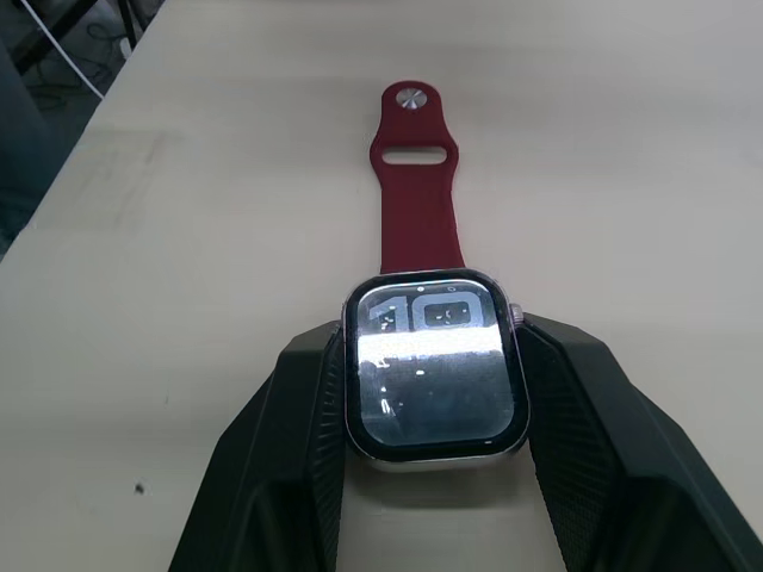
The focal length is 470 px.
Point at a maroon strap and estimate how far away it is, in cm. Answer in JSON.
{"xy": [420, 237], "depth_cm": 12.5}
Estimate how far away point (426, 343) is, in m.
0.091
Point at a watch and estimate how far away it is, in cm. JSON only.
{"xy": [435, 392], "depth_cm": 8.6}
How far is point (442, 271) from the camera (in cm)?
9.7
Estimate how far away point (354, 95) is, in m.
0.164
